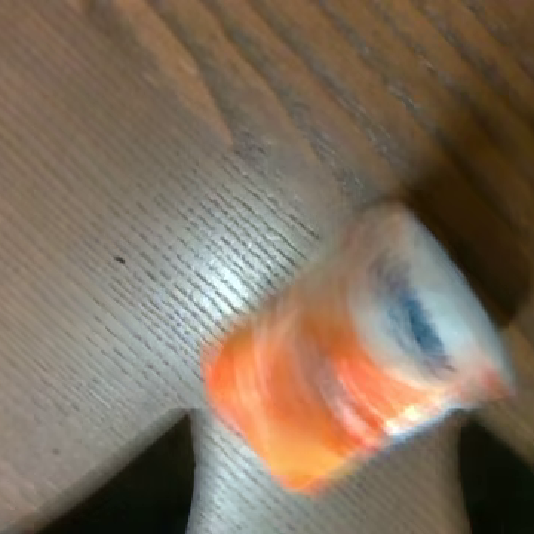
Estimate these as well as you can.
Prompt: Suppose a sheet of paper hides the photo's left half. Would most of the orange pack be hidden?
Response: no

Prompt: Suppose two copies of the orange pack slid sideways at the same speed in opposite directions. Which way, left or right, is the one that exits the photo last going?
Response: left

